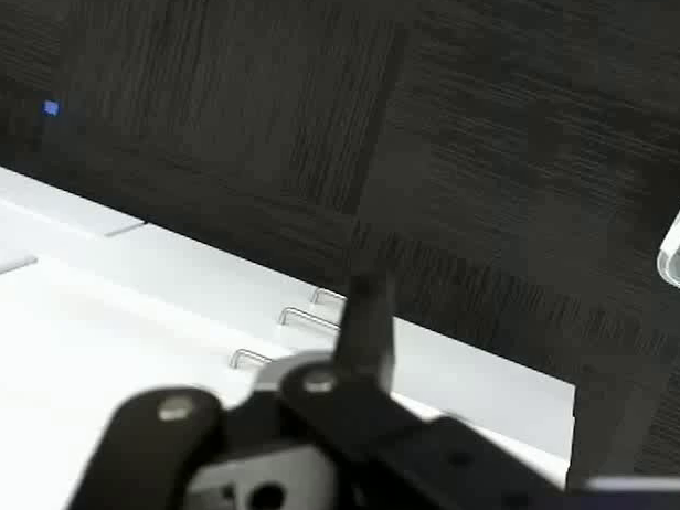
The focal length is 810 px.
1. Please compute the straight-line distance between the spot at x=276, y=17 and the spot at x=99, y=48.
a) 10 centimeters
b) 6 centimeters
c) 19 centimeters
d) 35 centimeters
d
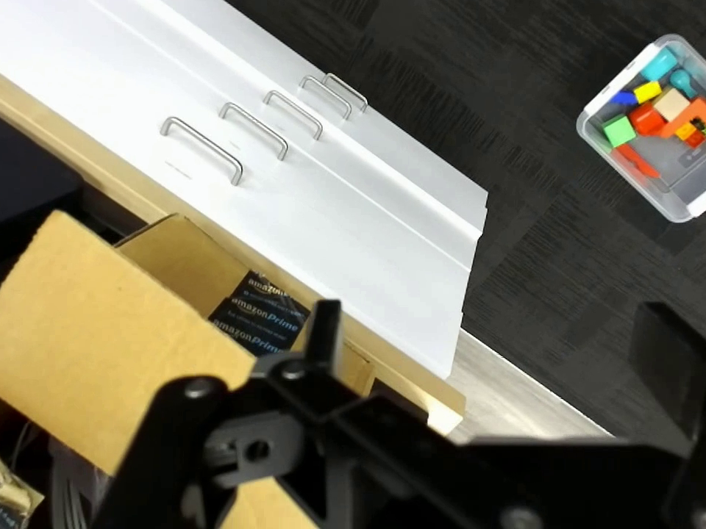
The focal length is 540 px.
2. Please compute the straight-line distance between the spot at x=598, y=87 and the spot at x=382, y=36.
a) 13 centimeters
b) 26 centimeters
c) 53 centimeters
c
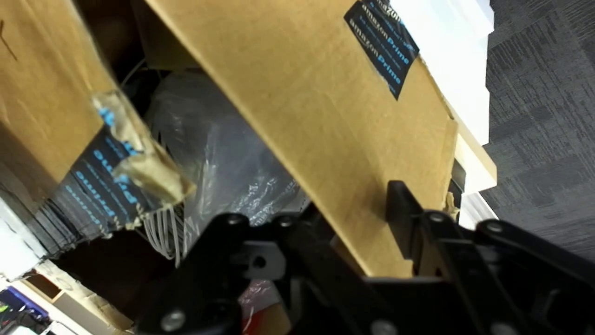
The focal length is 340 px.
3. Please compute the straight-line distance between the spot at x=97, y=82 and the spot at x=543, y=200.
a) 99 centimeters
b) 164 centimeters
b
